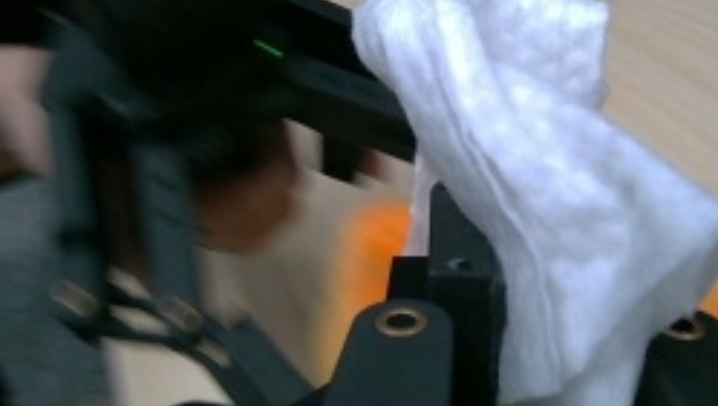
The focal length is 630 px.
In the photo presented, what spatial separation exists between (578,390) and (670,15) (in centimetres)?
37.1

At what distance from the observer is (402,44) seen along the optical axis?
8.4cm

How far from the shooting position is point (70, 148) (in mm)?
163

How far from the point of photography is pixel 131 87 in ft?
0.552

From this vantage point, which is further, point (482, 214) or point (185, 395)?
point (185, 395)

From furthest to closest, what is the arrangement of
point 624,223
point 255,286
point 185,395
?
point 255,286 > point 185,395 > point 624,223

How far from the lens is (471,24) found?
0.264 feet

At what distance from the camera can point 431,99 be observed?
0.081 metres

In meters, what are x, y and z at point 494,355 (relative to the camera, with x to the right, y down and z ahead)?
(0.016, 0.018, 0.075)

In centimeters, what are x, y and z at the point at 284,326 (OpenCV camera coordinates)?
(-3.0, 5.2, 27.0)

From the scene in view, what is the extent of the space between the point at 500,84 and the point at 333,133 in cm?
10.7

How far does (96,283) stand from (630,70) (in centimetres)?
29.8

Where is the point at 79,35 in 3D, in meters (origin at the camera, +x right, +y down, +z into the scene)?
(-0.072, -0.044, 0.172)

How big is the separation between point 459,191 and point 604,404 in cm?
3.1

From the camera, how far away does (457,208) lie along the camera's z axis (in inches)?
3.31

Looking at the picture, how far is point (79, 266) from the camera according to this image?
0.150 metres

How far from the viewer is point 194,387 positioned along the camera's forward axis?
259mm

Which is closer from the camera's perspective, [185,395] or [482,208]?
[482,208]

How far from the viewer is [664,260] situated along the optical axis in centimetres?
6.4

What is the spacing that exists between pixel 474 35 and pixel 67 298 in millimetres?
112

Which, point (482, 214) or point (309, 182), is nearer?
point (482, 214)

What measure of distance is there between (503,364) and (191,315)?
0.287 ft

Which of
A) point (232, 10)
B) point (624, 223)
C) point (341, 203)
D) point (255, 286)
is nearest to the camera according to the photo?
point (624, 223)
